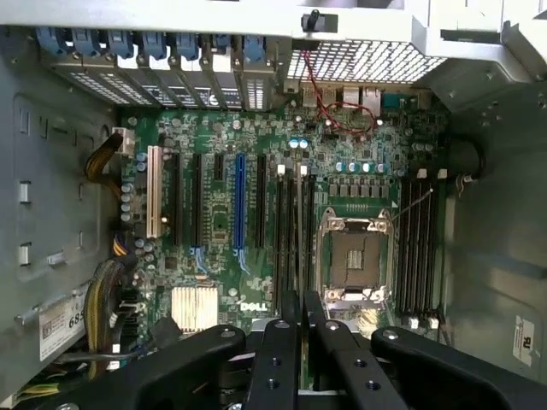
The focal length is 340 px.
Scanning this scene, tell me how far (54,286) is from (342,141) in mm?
274

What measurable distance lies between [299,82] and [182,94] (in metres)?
0.103

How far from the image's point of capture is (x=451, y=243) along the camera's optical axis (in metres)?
0.334

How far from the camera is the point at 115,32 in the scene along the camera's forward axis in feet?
0.650

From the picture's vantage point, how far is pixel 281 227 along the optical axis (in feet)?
1.091

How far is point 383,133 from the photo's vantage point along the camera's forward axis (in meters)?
0.335

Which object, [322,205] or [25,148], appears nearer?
[25,148]

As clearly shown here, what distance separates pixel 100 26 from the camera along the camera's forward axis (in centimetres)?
17.3

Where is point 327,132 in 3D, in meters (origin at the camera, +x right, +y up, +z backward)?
(0.054, 0.075, -0.330)

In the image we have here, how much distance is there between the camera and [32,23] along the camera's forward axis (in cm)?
17.2

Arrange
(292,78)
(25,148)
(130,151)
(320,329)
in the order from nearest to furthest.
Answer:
1. (320,329)
2. (25,148)
3. (292,78)
4. (130,151)

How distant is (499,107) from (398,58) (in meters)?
0.095

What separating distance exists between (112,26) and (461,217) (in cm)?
32.0

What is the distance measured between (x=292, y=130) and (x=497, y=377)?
281mm

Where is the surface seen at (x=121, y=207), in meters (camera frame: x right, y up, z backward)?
(-0.144, 0.001, -0.320)

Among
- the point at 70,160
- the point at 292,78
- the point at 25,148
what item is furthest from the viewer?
the point at 292,78

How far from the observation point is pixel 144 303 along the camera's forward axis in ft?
1.093

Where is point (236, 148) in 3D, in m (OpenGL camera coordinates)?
(-0.036, 0.060, -0.330)

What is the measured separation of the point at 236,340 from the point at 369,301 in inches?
10.46

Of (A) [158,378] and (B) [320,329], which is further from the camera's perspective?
(B) [320,329]

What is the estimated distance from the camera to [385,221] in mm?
337

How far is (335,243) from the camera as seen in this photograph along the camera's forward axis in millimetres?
336

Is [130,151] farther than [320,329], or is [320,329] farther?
[130,151]
